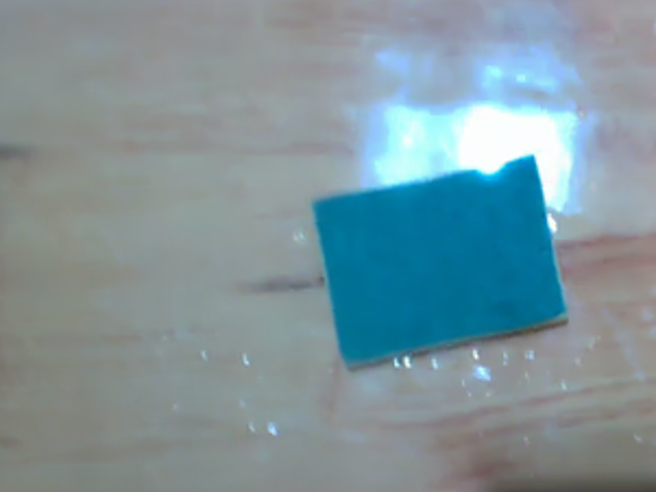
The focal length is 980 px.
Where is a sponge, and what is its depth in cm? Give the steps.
Pixel: (443, 273)
Edge pixels: (327, 285), (551, 239)
Size in the image = √((551 - 327)² + (285 - 239)²) = 229 px
True size ≈ 9.3 cm
Distance from the camera = focal length · true size / size in the image = 980 · 9.3 / 229 = 39.8 cm
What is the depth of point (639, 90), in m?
0.419
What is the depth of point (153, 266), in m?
0.426
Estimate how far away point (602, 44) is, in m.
0.418
